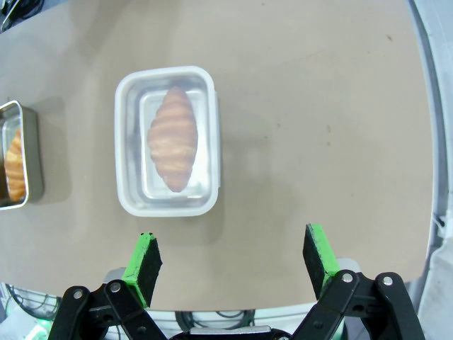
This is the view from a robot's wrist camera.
Q: The translucent white-rimmed plastic lid seen at 145,195 — how wide is it in reality? Measure in metres. No need to be exact. Return JSON.
A: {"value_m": 0.15}
Q: Depth reading at the translucent white-rimmed plastic lid seen at 145,195? Measure in metres. No need to be exact. Return JSON.
A: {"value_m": 0.37}
